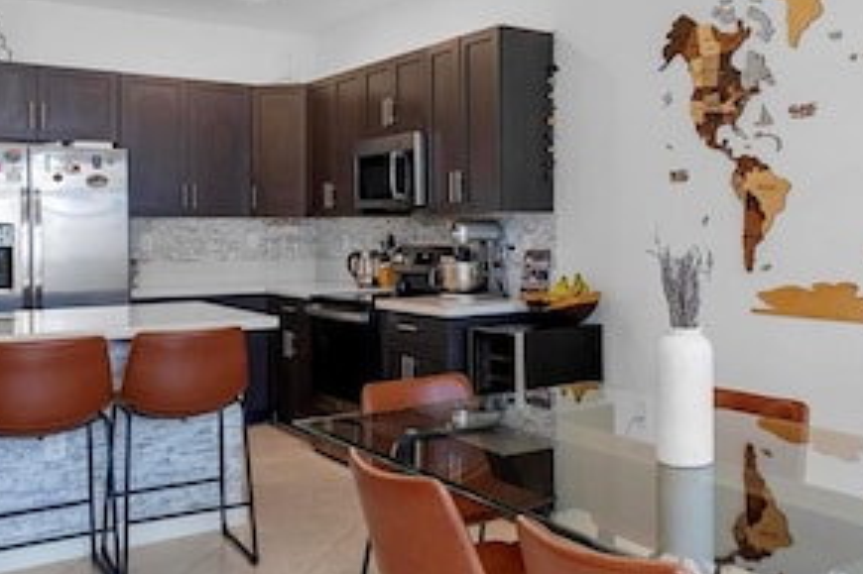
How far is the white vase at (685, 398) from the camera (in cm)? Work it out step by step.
Opposite edges: (685, 327), (684, 469)
True span ≈ 32.6 cm
Apparent span = √((685 - 684)² + (469 - 327)²) = 142 px
Focal length ≈ 930 px
Depth = focal length × true span / apparent span = 930 × 32.6 / 142 = 213.5 cm
